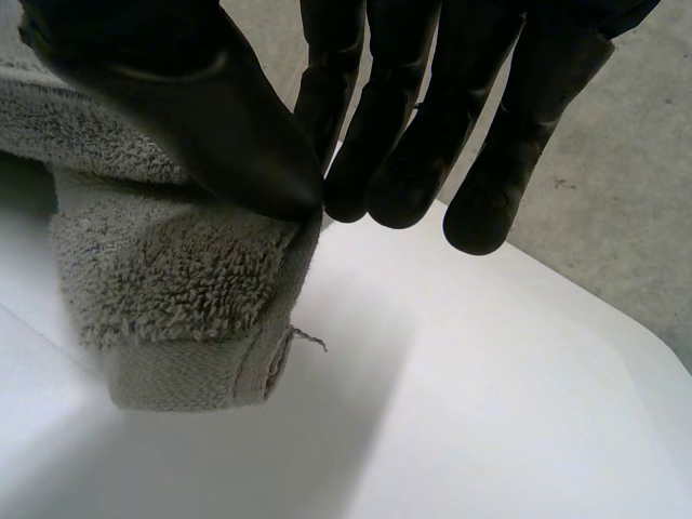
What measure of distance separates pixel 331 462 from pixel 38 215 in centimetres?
17.8

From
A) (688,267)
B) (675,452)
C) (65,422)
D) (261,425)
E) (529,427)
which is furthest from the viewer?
(688,267)

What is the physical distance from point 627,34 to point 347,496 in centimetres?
60.0

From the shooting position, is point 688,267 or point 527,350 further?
point 688,267

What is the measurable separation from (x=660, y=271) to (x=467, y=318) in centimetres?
41.0

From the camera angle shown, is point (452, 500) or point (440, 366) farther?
point (440, 366)

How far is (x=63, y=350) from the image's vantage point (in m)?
0.152

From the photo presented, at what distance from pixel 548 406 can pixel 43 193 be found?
32.4 centimetres

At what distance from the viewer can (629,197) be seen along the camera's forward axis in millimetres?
553

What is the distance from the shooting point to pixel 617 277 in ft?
1.930

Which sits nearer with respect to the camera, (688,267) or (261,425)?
(261,425)

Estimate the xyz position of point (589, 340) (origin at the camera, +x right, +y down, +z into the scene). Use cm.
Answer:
(24.6, 8.4, 42.1)

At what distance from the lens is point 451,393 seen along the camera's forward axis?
24.0cm

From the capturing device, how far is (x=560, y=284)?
554 mm

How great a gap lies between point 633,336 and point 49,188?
0.607 metres

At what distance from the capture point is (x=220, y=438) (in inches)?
6.01

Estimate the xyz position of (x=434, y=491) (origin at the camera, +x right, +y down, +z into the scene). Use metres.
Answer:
(0.039, 0.099, 0.178)

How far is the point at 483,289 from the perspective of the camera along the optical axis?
400 mm

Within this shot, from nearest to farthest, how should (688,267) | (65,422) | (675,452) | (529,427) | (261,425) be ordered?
(65,422)
(261,425)
(529,427)
(675,452)
(688,267)

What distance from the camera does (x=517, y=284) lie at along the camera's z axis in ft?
1.512

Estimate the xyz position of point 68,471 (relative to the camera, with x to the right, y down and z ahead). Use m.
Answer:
(-0.079, 0.062, 0.122)

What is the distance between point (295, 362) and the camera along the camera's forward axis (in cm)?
20.2

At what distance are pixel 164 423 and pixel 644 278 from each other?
2.105 ft
